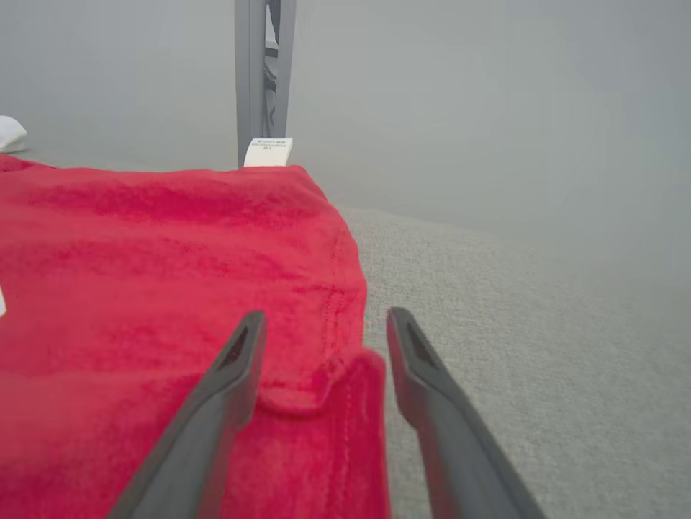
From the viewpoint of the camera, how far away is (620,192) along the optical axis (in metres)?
0.51

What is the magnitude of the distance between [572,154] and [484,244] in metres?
0.34

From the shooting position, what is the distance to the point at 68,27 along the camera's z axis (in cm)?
43.5

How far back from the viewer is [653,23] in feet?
1.32

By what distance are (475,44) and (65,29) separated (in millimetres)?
502

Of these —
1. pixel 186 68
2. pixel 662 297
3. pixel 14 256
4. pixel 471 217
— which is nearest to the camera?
pixel 14 256

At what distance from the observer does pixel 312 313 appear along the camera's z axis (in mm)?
155

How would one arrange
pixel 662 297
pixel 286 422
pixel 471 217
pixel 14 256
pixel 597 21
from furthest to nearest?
pixel 471 217, pixel 597 21, pixel 662 297, pixel 14 256, pixel 286 422

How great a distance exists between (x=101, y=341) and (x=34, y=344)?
22mm

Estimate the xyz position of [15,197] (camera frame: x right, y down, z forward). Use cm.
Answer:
(-18.1, -3.4, 18.2)

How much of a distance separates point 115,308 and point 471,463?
0.446 feet

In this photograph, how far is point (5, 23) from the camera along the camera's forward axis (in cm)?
43.3

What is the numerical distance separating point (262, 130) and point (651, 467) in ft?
1.69

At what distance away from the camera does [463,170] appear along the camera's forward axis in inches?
20.31

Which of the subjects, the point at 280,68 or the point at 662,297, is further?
the point at 280,68

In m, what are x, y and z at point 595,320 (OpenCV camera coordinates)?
(0.134, 0.033, 0.196)

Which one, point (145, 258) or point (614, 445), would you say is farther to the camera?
point (145, 258)

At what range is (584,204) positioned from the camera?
1.733ft

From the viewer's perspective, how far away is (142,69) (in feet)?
1.52

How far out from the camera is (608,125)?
18.33 inches

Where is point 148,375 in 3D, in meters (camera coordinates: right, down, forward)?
(-0.065, 0.038, 0.111)

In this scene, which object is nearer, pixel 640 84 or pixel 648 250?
pixel 640 84

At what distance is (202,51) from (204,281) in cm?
41.1
